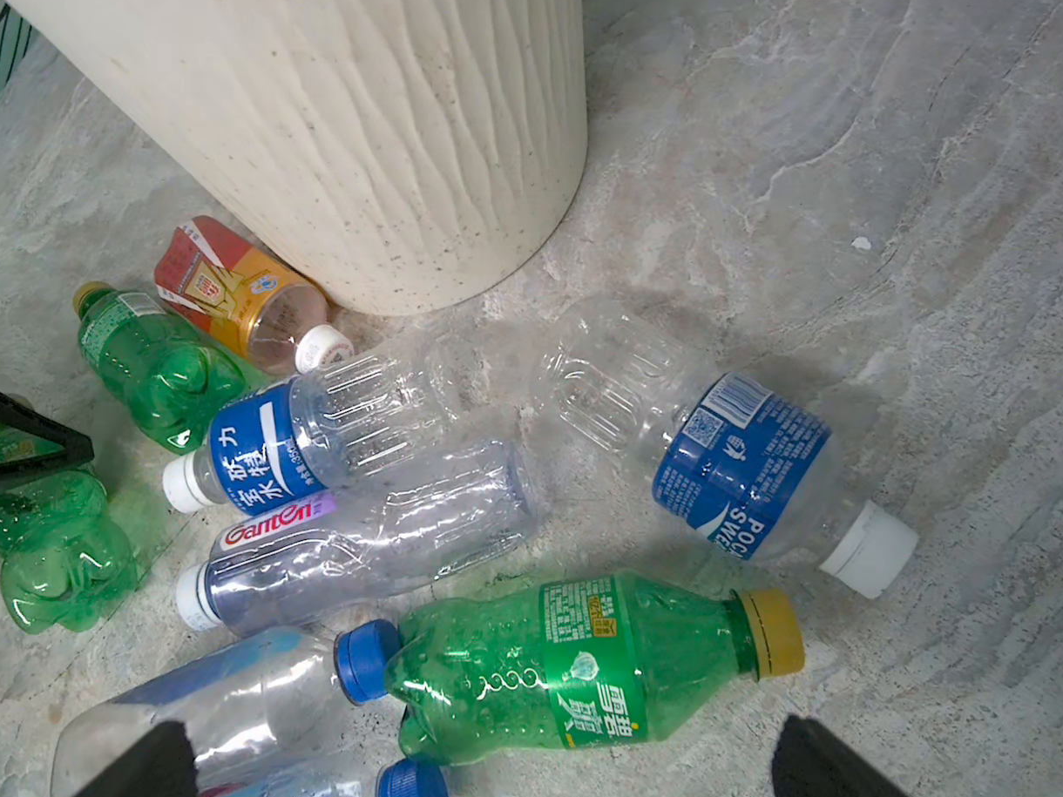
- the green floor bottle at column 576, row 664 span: 0.158 m
